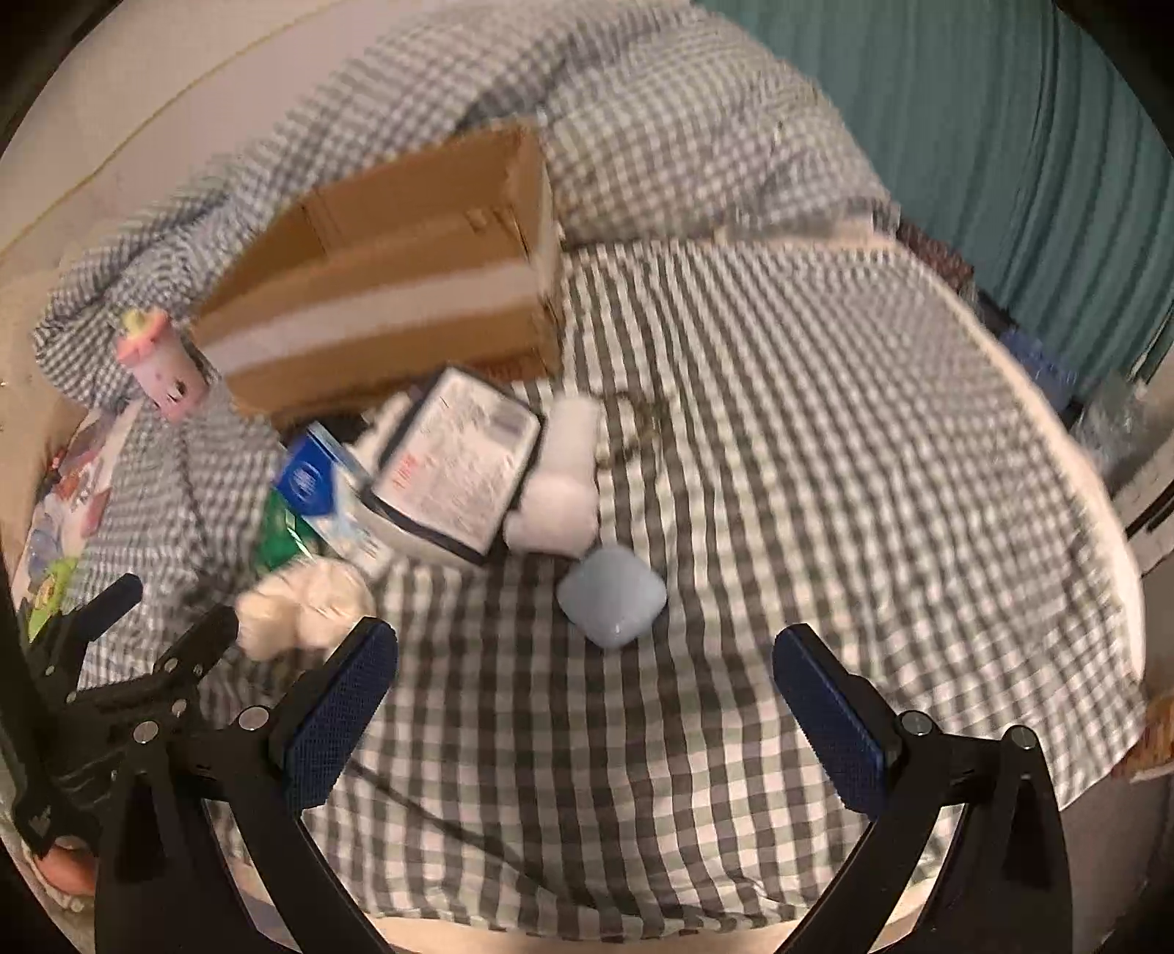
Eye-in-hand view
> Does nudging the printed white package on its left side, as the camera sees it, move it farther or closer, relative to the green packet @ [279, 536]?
farther
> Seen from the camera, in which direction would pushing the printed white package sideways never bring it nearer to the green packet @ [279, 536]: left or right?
right
